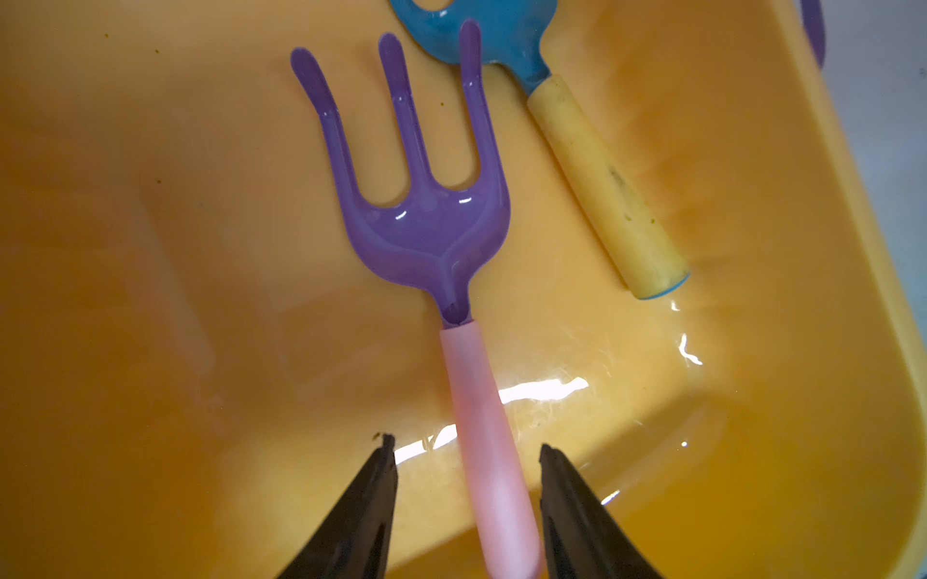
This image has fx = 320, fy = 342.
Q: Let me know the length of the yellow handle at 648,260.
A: 10.1 cm
